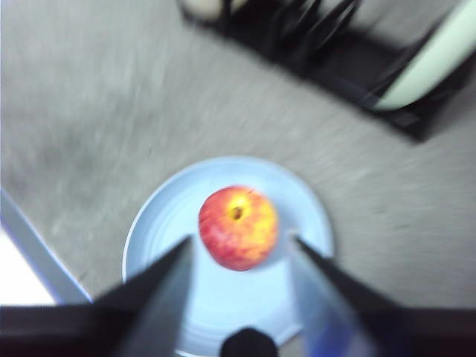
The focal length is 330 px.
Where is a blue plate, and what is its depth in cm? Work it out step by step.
Location: (228, 300)
Endpoints: (172, 176), (293, 335)
Apparent span = √((293 - 172)² + (335 - 176)²) = 200 px
Physical span ≈ 20.9 cm
Depth = focal length × physical span / apparent span = 330 × 20.9 / 200 = 34.5 cm
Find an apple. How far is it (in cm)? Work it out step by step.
Location: (236, 217)
Endpoints: (221, 190), (257, 264)
Apparent span = √((257 - 221)² + (264 - 190)²) = 82 px
Physical span ≈ 7.4 cm
Depth = focal length × physical span / apparent span = 330 × 7.4 / 82 = 29.8 cm
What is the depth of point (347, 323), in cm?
7.9
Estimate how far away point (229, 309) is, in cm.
31.8
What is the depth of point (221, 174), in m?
0.39
